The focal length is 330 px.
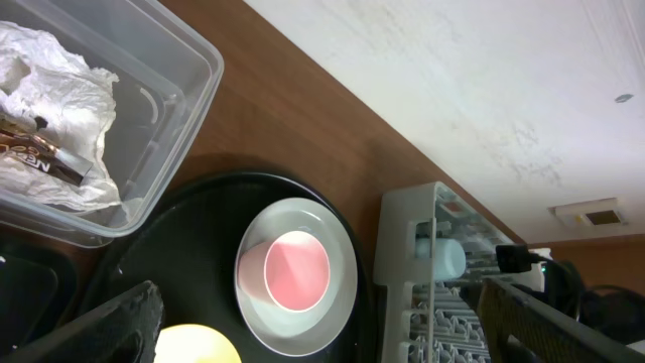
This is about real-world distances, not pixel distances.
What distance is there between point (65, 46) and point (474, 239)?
2.310 feet

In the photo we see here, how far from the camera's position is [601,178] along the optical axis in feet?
2.27

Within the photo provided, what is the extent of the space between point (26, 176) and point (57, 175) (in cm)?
2.0

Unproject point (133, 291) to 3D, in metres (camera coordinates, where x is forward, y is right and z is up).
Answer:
(0.084, -0.049, -0.028)

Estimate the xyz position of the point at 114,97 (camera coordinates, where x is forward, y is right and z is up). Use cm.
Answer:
(32.4, -20.8, 8.5)

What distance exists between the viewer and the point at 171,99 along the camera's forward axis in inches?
14.21

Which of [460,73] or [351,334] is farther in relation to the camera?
[460,73]

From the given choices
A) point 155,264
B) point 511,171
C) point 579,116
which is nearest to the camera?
point 155,264

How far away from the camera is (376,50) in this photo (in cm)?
51.8

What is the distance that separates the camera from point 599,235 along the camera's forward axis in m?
0.89

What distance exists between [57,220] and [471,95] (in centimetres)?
58.0

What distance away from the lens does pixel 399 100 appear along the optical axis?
603mm

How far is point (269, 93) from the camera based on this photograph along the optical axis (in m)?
0.47

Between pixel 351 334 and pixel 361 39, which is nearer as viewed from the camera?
pixel 351 334

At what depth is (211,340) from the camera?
287 mm

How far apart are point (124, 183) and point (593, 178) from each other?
2.830ft

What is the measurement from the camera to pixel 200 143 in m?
0.38

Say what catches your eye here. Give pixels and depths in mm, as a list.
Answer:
- wrapper [36,160]: 256 mm
- napkin [60,91]: 260 mm
